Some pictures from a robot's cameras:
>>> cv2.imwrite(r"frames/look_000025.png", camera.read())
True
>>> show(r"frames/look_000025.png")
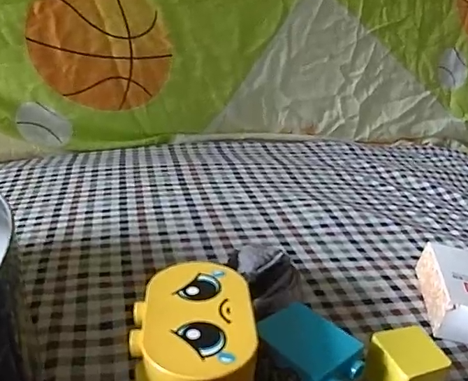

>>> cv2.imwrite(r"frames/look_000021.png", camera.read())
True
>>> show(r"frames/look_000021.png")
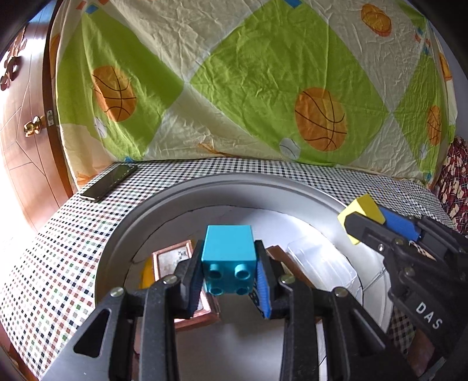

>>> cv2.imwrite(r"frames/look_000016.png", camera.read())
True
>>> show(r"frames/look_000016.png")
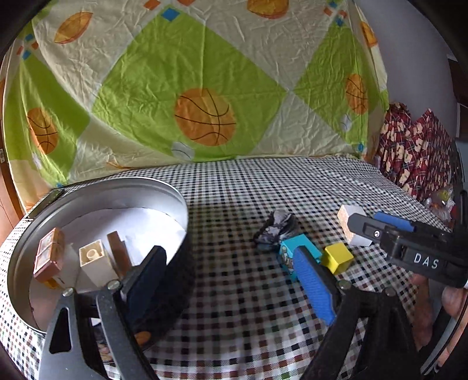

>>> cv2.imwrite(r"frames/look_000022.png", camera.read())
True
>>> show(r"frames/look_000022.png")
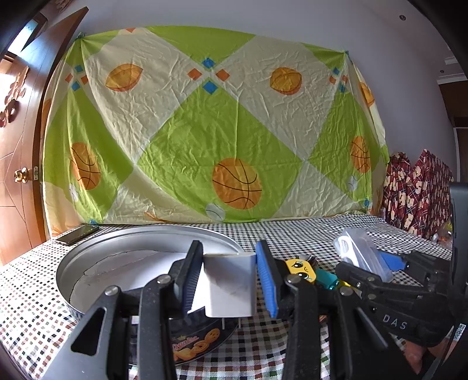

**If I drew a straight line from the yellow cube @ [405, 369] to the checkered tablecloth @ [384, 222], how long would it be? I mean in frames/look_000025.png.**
20.1 centimeters.

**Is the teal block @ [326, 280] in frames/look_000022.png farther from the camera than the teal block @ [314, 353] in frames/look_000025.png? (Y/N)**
Y.

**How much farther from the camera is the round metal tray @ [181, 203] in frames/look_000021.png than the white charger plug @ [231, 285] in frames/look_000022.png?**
12.0 centimeters.

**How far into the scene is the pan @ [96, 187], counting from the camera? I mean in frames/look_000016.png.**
24.7 centimeters.

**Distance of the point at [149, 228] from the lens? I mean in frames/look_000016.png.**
24.0 centimeters.

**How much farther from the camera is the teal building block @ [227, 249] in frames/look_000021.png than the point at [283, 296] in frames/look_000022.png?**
3.7 centimeters.

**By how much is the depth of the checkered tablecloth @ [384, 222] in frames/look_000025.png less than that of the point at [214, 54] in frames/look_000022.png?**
10.9 centimeters.

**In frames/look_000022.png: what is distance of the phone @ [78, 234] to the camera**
38.2 centimeters.

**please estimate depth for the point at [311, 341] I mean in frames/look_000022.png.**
3.9 centimeters.

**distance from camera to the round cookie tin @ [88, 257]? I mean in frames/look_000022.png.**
22.3 centimeters.

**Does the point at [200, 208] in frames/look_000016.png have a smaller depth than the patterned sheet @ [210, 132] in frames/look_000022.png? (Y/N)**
Y.

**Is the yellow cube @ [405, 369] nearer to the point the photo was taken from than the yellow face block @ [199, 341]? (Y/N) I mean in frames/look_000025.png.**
N.

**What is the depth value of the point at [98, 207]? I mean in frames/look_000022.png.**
46.5 centimeters.

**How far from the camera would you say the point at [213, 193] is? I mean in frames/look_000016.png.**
34.3 centimeters.

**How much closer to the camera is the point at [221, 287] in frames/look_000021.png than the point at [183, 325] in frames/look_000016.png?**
2.3 centimeters.

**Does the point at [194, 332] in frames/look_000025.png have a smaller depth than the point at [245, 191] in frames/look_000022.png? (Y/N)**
Y.

